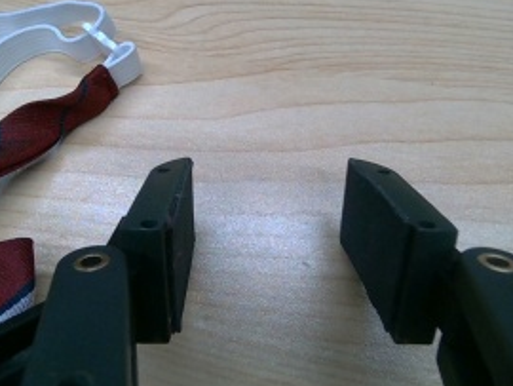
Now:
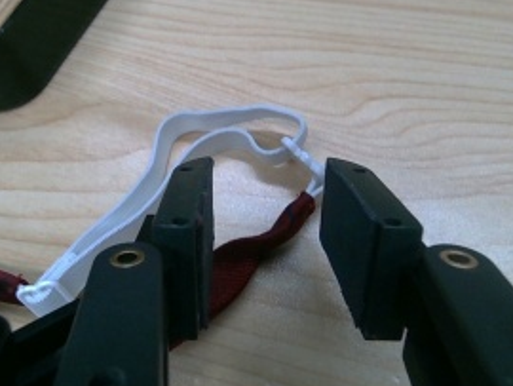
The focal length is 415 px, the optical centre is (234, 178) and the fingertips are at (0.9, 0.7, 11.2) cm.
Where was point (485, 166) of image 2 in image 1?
[280, 50]
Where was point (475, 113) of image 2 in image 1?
[275, 12]
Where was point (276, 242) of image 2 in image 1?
[79, 116]
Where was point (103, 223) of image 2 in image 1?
out of view
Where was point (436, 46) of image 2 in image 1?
out of view
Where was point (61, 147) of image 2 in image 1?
out of view
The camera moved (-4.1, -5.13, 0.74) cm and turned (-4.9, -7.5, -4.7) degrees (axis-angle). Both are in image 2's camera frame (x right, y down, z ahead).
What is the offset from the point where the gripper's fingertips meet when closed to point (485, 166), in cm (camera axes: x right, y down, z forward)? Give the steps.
In image 1: (280, 50)
Lens distortion: small
Corrected for the turn = (280, 50) rotated by (4.9, 7.5, 4.7) degrees = (351, 13)
Disparity in y = 13 - 166 = -153 px
Pixels from centre = 13 - 178 = -165 px
Depth = (focal length * move down - pixels from centre * move ahead) / disparity = (415 * (-5.13) - (-165) * 0.74) / (-153) = (-2128.95 - (-122.1)) / (-153) = -2006.85 / (-153) = 13.1 cm
Right of the camera = (x - centre x) * depth / focal length = (485 - 234) * 13.1 / 415 = 7.9 cm
Down from the camera = (y - centre y) * depth / focal length = (166 - 178) * 13.1 / 415 = -0.4 cm
From the fingertips = (right, down, depth) - fingertips = (7.9, -0.4, 13.1) - (0.9, 0.7, 11.2) = (7.0, -1.1, 1.9) cm
Between the fingers? no
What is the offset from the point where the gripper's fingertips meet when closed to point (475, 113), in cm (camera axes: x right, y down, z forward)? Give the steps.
In image 1: (275, 12)
Lens distortion: small
Corrected for the turn = (275, 12) rotated by (4.9, 7.5, 4.7) degrees = (350, -29)
Disparity in y = -29 - 113 = -142 px
Pixels from centre = -29 - 178 = -207 px
Depth = (focal length * move down - pixels from centre * move ahead) / disparity = (415 * (-5.13) - (-207) * 0.74) / (-142) = (-2128.95 - (-153.18)) / (-142) = -1975.77 / (-142) = 13.9 cm
Right of the camera = (x - centre x) * depth / focal length = (475 - 234) * 13.9 / 415 = 8.1 cm
Down from the camera = (y - centre y) * depth / focal length = (113 - 178) * 13.9 / 415 = -2.2 cm
From the fingertips = (right, down, depth) - fingertips = (8.1, -2.2, 13.9) - (0.9, 0.7, 11.2) = (7.2, -2.9, 2.7) cm
Between the fingers? no
